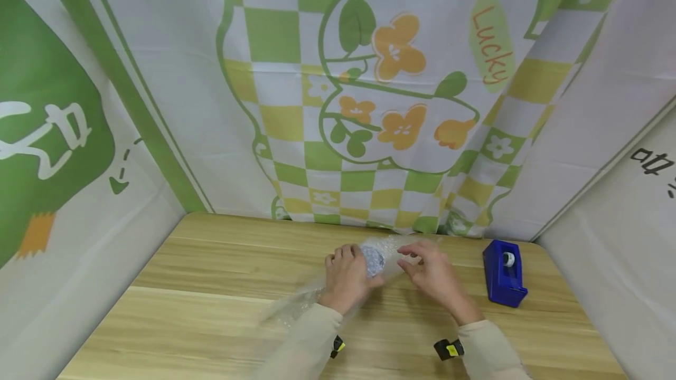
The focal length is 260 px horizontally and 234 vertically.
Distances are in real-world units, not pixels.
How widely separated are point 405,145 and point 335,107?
150mm

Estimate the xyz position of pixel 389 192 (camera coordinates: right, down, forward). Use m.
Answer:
(0.099, 0.008, 0.594)

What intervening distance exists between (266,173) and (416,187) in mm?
342

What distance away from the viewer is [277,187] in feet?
2.022

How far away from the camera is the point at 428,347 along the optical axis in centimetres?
49.1

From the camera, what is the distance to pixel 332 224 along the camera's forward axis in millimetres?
742

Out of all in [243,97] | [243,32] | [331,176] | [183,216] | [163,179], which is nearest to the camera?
[243,32]

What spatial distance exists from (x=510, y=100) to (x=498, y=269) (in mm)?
406

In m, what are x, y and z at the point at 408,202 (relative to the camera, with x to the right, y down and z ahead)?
(0.148, 0.036, 0.615)

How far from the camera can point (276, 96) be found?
0.421 metres

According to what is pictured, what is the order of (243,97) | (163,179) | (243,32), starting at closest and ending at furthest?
(243,32)
(243,97)
(163,179)

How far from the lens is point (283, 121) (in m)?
0.451

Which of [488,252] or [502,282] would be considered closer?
[502,282]

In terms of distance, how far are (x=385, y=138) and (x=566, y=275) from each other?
0.611 metres

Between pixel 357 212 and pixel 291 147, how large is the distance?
28.6 centimetres

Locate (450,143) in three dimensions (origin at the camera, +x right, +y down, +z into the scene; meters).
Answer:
(0.197, -0.096, 0.491)

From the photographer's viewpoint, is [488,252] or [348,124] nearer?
[348,124]

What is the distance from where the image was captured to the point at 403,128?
453 millimetres

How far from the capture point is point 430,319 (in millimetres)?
534

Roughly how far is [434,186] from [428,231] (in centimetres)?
22.8

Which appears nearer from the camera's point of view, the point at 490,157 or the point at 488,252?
the point at 490,157

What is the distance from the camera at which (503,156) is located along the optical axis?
21.10 inches

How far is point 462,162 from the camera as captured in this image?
60.3cm
